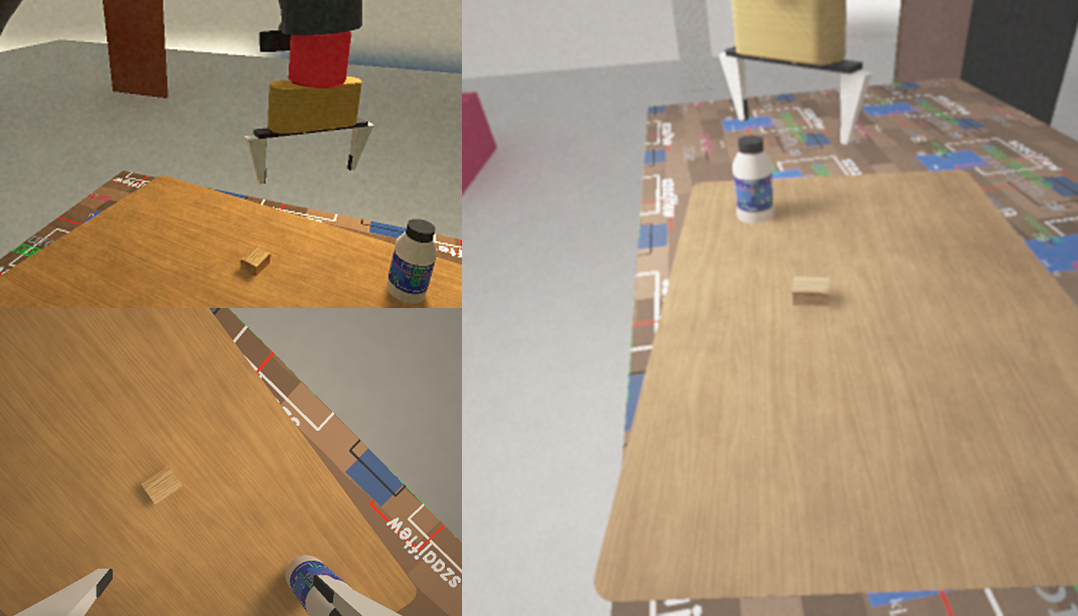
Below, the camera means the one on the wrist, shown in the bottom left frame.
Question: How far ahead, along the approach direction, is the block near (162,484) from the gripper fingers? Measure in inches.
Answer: Close to 5.1 inches.

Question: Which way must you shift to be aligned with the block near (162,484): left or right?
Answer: Looks like left.

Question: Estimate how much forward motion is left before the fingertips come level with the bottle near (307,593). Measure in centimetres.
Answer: 9.1 centimetres from the fingertips.

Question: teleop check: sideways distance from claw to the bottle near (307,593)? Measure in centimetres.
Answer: My estimate is 9.3 centimetres to the right.

